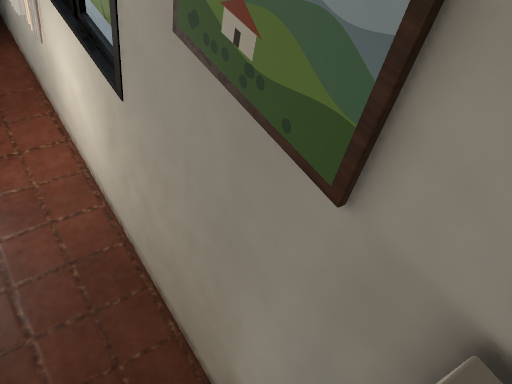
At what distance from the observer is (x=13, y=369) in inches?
71.36

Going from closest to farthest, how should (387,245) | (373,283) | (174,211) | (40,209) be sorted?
(387,245) → (373,283) → (174,211) → (40,209)

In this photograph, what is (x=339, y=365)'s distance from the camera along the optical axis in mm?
963

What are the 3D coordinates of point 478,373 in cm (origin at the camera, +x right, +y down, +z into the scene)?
(28.3, 23.1, 56.3)

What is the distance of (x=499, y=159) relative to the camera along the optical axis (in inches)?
20.12

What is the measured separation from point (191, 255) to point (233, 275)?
1.001ft

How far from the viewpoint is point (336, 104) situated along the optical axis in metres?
0.671

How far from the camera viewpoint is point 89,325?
1.984 metres

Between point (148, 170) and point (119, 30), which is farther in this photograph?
point (148, 170)

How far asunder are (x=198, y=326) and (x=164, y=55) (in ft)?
3.545

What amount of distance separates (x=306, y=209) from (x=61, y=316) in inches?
62.00

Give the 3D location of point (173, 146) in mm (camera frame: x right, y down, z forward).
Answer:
(-251, -139, 1349)

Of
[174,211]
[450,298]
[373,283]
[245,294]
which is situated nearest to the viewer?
[450,298]

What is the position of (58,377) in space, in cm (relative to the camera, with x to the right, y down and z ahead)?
(-81.2, 76.3, 182.0)

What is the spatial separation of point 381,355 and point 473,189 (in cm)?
41.3

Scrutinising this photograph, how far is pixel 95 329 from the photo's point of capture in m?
1.977

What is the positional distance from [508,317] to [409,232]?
167mm

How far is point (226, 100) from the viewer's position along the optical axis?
38.92 inches

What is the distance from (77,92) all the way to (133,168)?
667mm

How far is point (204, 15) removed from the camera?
35.53 inches

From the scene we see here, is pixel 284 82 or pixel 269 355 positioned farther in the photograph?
pixel 269 355

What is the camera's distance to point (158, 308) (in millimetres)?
2092

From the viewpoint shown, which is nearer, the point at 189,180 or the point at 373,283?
the point at 373,283
